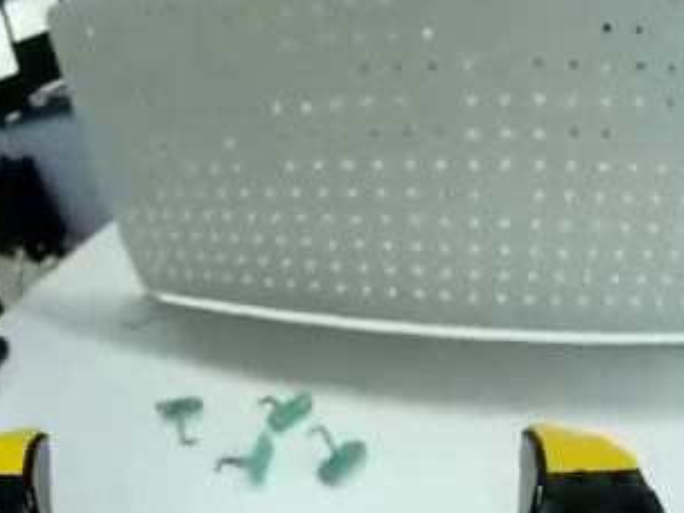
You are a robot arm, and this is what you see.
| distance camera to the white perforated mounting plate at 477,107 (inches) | 12.8 |
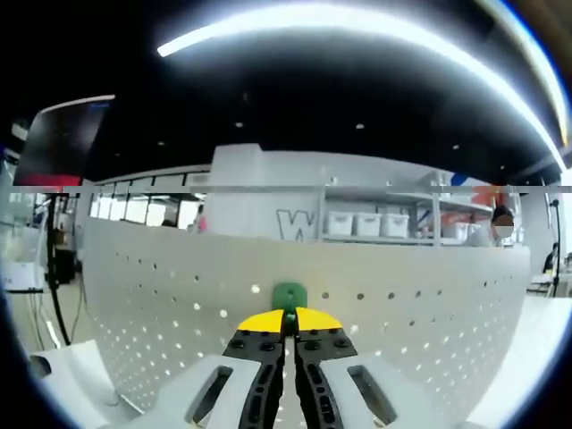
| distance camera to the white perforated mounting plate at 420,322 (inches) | 4.5 |
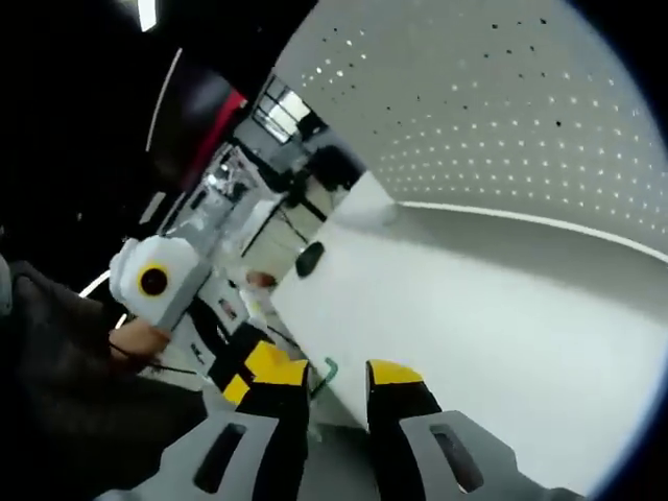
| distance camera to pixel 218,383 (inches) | 4.6 |
